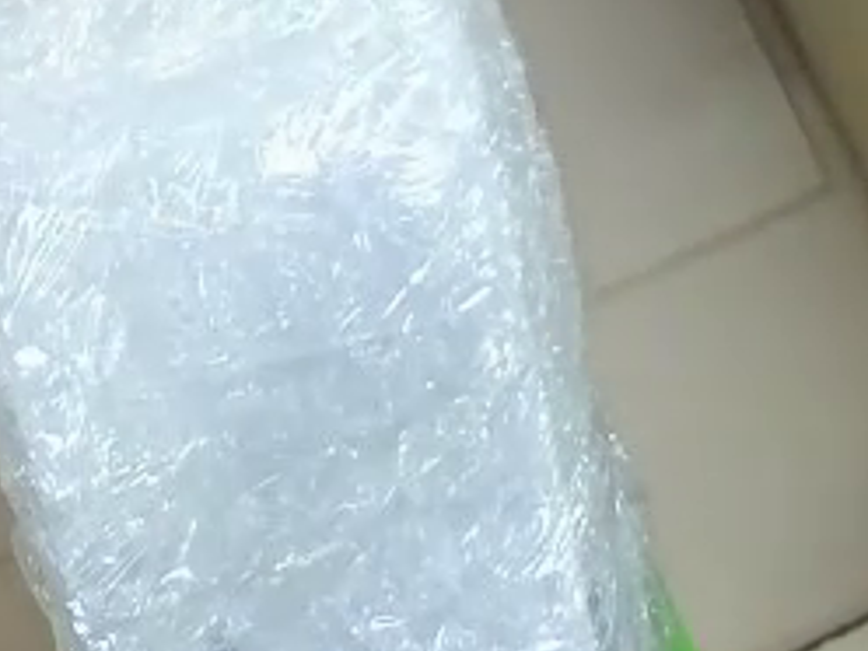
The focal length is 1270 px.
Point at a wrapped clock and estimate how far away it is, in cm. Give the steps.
Position in the image: (264, 442)
Edge pixels: (7, 496), (580, 310)
Size in pixels = √((580 - 7)² + (496 - 310)²) = 602 px
Physical size ≈ 5.0 cm
Depth = focal length × physical size / size in pixels = 1270 × 5.0 / 602 = 10.5 cm
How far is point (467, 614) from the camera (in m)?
0.102
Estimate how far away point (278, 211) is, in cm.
9.5
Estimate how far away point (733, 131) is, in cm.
26.7
